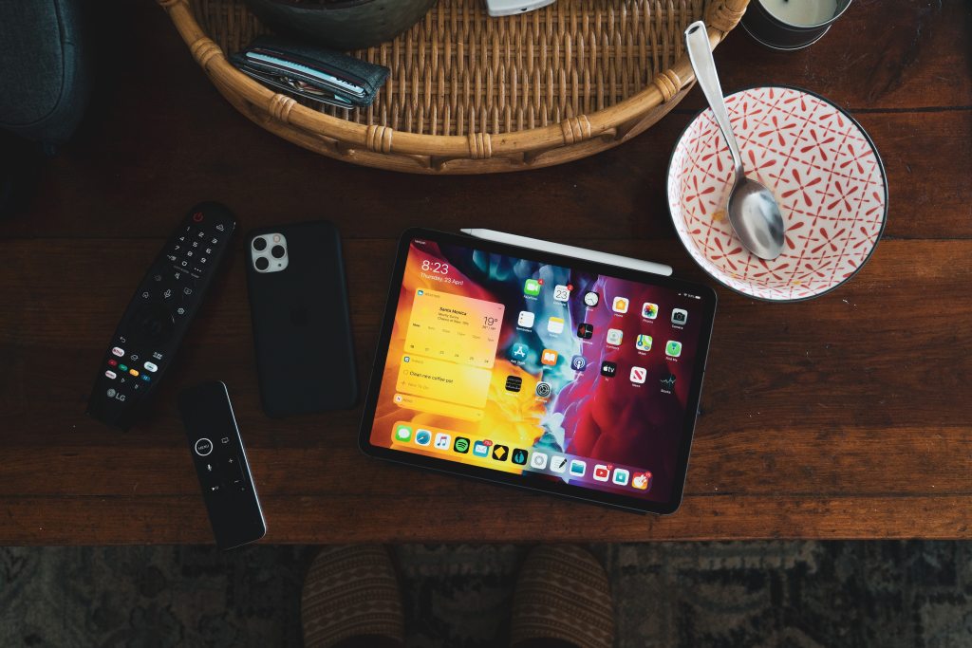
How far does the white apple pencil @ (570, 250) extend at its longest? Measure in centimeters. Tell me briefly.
Best guess, 16.3 centimetres.

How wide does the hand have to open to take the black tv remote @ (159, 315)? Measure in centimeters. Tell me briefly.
Close to 4.6 centimetres.

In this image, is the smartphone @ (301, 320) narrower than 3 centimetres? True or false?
False

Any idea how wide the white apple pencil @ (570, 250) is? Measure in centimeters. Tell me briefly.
0.8 centimetres or so.

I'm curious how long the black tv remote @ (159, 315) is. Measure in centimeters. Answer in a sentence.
My estimate is 18.8 centimetres.

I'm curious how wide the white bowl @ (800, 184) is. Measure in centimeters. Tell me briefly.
Somewhere near 15.6 centimetres.

